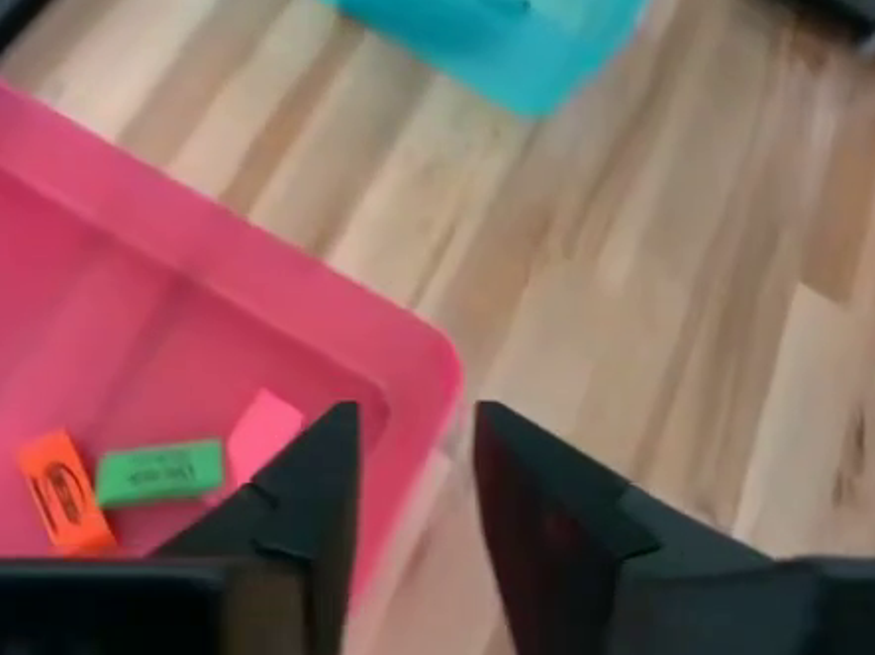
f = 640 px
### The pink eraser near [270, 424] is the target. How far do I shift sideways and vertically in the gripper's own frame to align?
Aligning the claw with the pink eraser near [270, 424] in the gripper's frame takes 52 millimeters left and 75 millimeters down.

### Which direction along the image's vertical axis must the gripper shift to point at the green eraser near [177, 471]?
Go down to aim at the green eraser near [177, 471].

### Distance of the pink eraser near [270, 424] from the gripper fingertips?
Around 167 millimeters, I'd say.

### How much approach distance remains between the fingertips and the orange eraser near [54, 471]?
116 millimeters or so.

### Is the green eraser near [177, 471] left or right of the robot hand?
For the green eraser near [177, 471], it's left.

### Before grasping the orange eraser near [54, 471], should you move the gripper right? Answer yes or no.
No

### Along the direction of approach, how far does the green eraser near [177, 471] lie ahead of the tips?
It's 118 millimeters.

